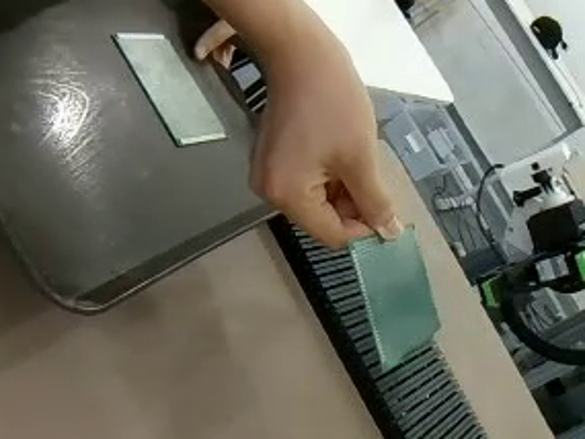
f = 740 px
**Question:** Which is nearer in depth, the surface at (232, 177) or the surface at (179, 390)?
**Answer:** surface at (179, 390)

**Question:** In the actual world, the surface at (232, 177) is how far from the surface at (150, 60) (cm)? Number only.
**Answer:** 14.0

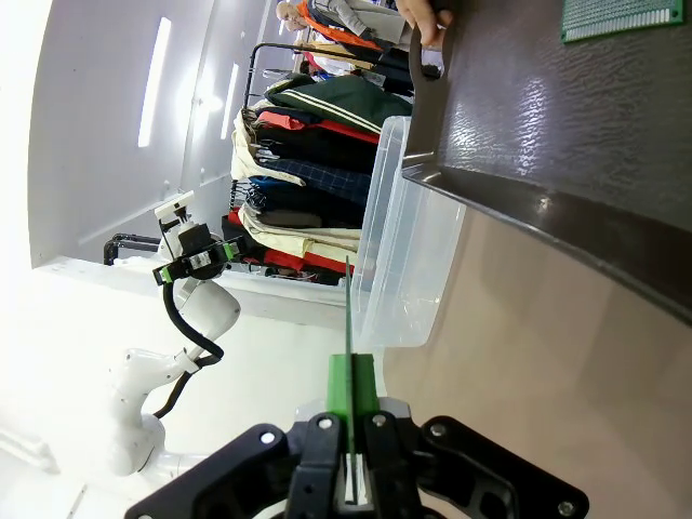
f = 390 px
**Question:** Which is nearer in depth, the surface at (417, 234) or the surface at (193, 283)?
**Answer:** surface at (417, 234)

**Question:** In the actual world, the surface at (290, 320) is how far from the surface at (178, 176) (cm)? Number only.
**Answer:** 277.0

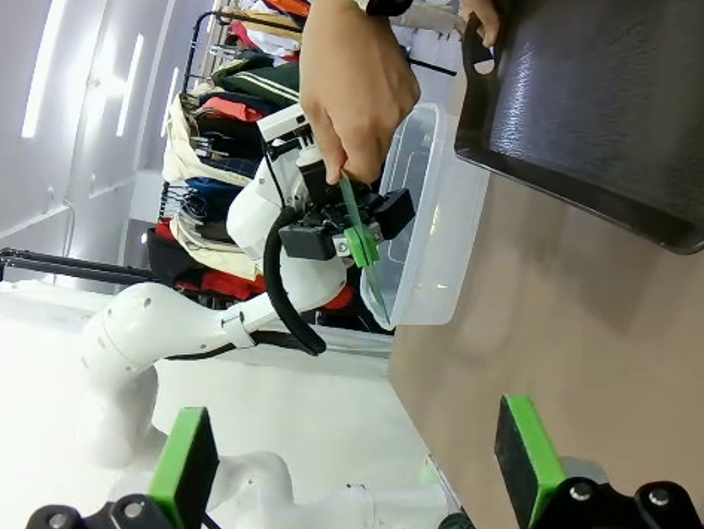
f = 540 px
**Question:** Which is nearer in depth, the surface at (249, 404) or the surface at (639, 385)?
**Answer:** surface at (639, 385)

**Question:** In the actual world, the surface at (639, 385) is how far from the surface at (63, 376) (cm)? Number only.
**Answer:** 195.7

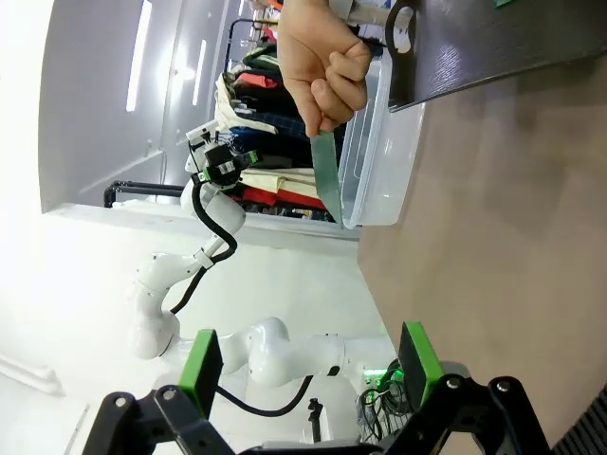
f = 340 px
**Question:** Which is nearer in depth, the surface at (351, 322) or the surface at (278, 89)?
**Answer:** surface at (278, 89)

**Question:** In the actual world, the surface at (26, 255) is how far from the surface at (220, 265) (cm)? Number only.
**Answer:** 149.5

